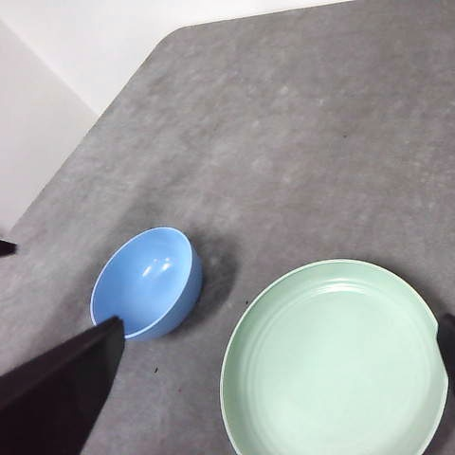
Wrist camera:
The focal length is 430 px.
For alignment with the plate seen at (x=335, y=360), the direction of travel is right.
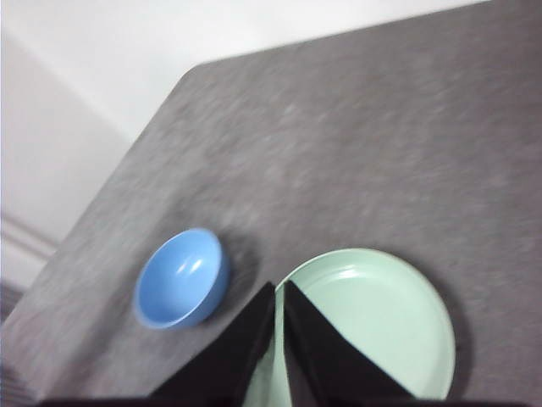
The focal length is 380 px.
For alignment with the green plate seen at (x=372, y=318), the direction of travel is right.
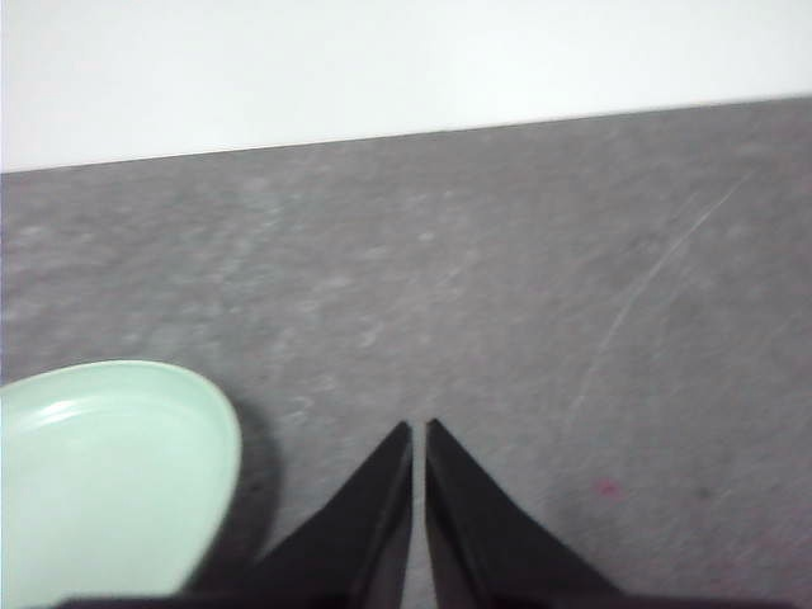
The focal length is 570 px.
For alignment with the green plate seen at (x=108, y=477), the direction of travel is left.
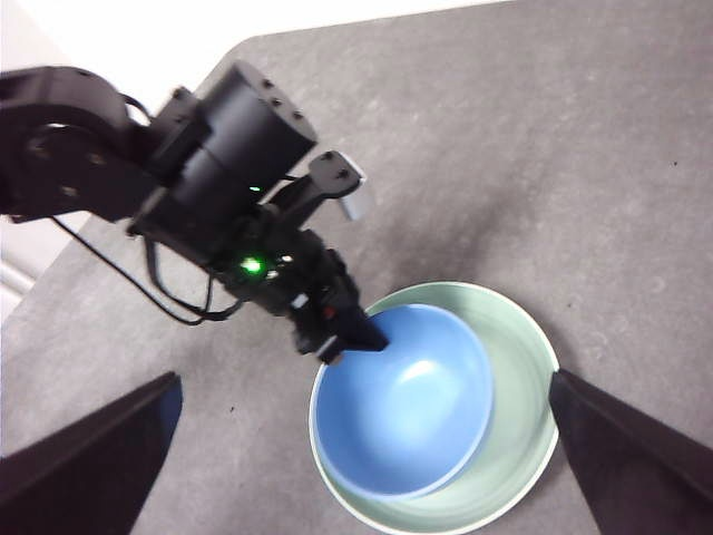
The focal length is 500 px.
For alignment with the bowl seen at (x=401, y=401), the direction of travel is right.
